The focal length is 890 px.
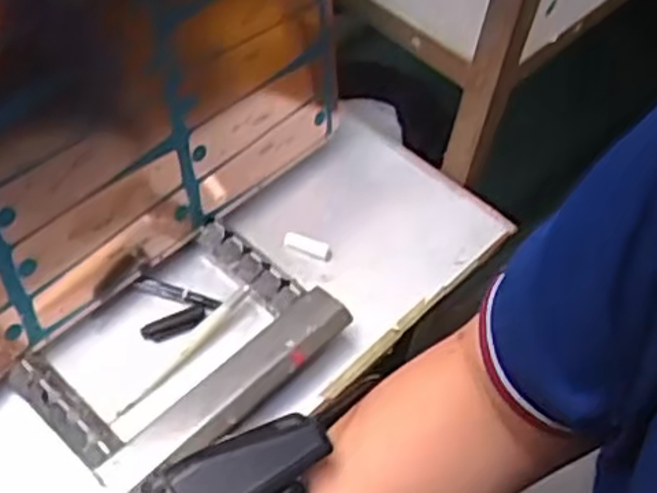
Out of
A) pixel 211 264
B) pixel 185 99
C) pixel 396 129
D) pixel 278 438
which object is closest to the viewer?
pixel 278 438

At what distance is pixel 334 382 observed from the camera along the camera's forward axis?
61.8cm

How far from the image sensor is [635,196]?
318mm

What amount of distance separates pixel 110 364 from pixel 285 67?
0.249 meters

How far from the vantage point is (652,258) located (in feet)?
0.986

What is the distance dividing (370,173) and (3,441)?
344mm

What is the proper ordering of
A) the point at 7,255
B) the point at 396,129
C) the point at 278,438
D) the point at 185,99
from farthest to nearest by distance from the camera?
the point at 396,129 → the point at 185,99 → the point at 7,255 → the point at 278,438

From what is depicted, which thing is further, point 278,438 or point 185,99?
point 185,99

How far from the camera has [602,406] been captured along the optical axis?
0.346m

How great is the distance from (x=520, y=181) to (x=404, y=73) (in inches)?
10.83

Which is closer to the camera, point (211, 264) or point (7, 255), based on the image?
point (7, 255)

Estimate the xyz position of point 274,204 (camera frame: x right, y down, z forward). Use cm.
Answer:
(-4.2, -3.2, 68.9)

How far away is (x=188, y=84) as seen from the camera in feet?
1.945

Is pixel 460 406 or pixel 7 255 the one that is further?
pixel 7 255

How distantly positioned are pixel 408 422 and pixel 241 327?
25.7 centimetres

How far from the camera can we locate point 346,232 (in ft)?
2.266

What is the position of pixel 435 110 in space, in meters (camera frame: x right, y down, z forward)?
(0.153, -0.194, 1.267)

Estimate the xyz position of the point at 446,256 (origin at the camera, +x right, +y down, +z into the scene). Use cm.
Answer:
(9.1, 0.8, 68.7)

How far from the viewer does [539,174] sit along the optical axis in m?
1.358

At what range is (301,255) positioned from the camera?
0.674 metres

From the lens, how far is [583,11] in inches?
27.57

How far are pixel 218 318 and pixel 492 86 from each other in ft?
0.850

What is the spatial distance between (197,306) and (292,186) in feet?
0.426
